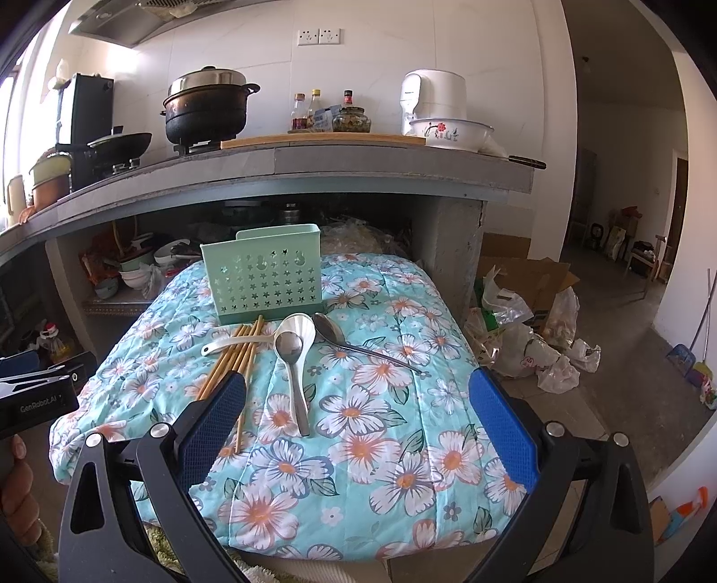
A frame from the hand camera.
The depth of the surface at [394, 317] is 0.44 metres.
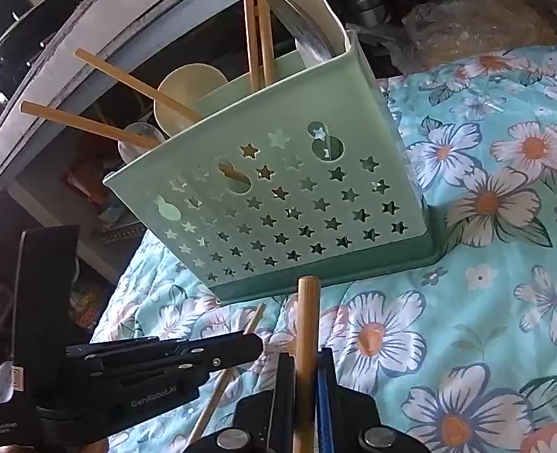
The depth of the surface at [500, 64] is 0.33 metres.
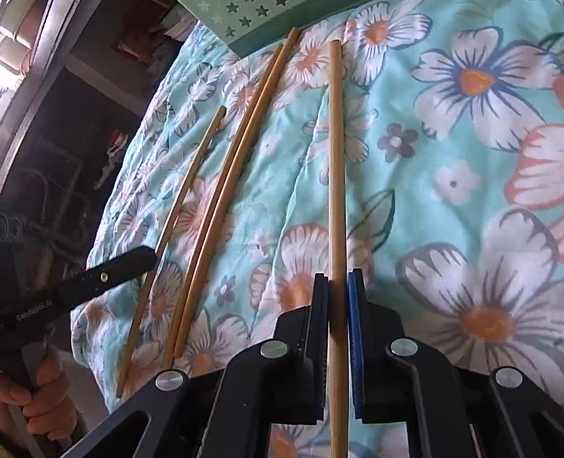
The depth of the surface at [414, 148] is 0.13 metres.
